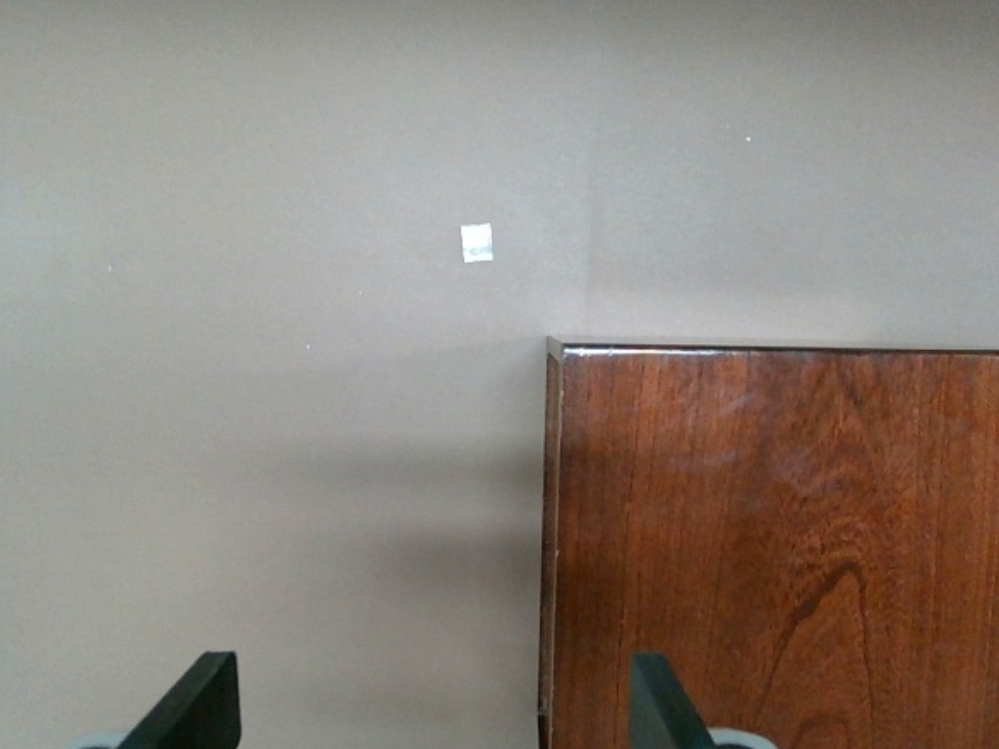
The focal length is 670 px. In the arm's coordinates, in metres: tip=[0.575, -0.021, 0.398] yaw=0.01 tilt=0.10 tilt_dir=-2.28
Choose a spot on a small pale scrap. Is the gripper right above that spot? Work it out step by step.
Small pale scrap: pixel (477, 235)
Where the gripper would land: (496, 413)
Gap right in the picture: about -0.015 m
Gap up in the picture: about 0.148 m
Picture right, in the arm's axes = (cos(yaw), sin(yaw)) = (cos(0.01), sin(0.01)) = (1.000, 0.010)
Picture up, in the arm's axes = (-sin(yaw), cos(yaw)) = (-0.010, 1.000)
Move = gap right * picture right + gap up * picture up = -0.015 * (1.000, 0.010) + 0.148 * (-0.010, 1.000) = (-0.016, 0.148) m
New position = tip + move = (0.575, -0.021) + (-0.016, 0.148) = (0.559, 0.127) m
Length of the move = sqrt((-0.016)^2 + 0.148^2) = 0.149 m
Lined up (within 0.02 m)? 0.149 >= 0.02, so no
